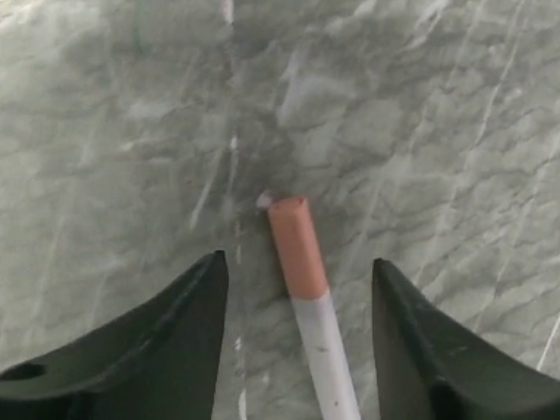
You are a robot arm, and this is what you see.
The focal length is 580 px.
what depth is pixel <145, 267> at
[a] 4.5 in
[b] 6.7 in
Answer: b
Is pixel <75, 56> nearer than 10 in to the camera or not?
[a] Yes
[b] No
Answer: a
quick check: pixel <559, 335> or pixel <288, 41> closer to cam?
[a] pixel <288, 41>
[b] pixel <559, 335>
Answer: a
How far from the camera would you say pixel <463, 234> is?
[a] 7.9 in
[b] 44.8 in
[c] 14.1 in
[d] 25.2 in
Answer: a
